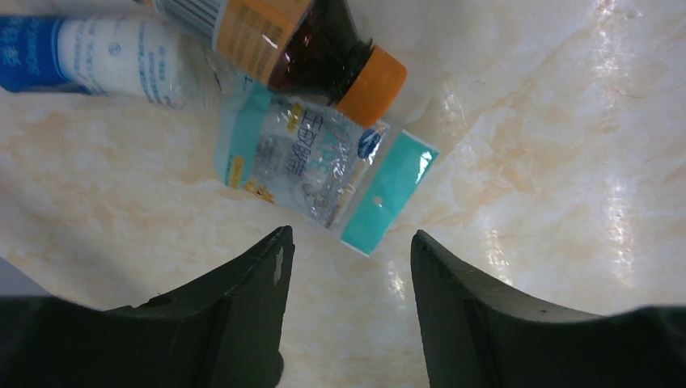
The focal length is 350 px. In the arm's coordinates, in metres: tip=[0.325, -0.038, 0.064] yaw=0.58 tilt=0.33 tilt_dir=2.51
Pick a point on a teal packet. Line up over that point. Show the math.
Teal packet: pixel (336, 170)
Going straight down, the gripper lands at: (356, 197)
Error right in the picture ≈ -0.009 m
Error up in the picture ≈ 0.015 m
Picture right, in the arm's axes = (cos(yaw), sin(yaw)) = (cos(0.58), sin(0.58)) = (0.836, 0.548)
Picture up, in the arm's axes = (-sin(yaw), cos(yaw)) = (-0.548, 0.836)
Move = error right × picture right + error up × picture up = -0.009 × (0.836, 0.548) + 0.015 × (-0.548, 0.836) = (-0.016, 0.008) m
Goal = tip + move = (0.325, -0.038) + (-0.016, 0.008) = (0.309, -0.030) m
Distance to move = √((-0.016)² + 0.008²) = 0.018 m
Lined up to begin with (within 0.02 m)? 0.018 < 0.02, so yes
